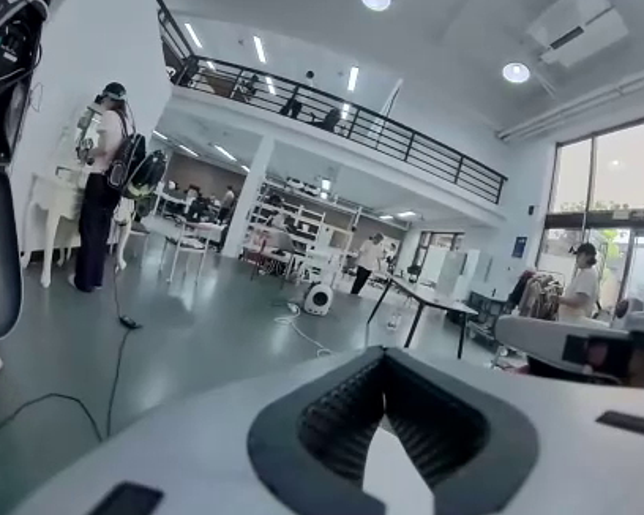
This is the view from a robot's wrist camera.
(1) Depth order question: does the spot at pixel (431, 93) come after the spot at pixel (191, 266) going away from the camera? True or false?
Solution: true
(2) Depth order question: does the spot at pixel (275, 52) come after the spot at pixel (210, 285) going away from the camera? True or false?
Solution: true
(3) Depth order question: does the spot at pixel (510, 198) come after the spot at pixel (430, 302) going away from the camera? True or false?
Solution: true
(4) Need depth of the spot at pixel (527, 38) from the camera. I need it in feet. Tell me briefly.
Solution: Somewhere near 7.6 ft.
(5) Roughly how far is the spot at pixel (430, 302) from the spot at pixel (431, 93) in the actual scene? I need it in feet. Tell me briefly.
Solution: Estimated: 17.2 ft.
(6) What's the as-the-crow-flies distance from the spot at pixel (527, 38) to the spot at pixel (510, 198)? I need it in feet. Tell me briefly.
Solution: Straight line: 11.8 ft.
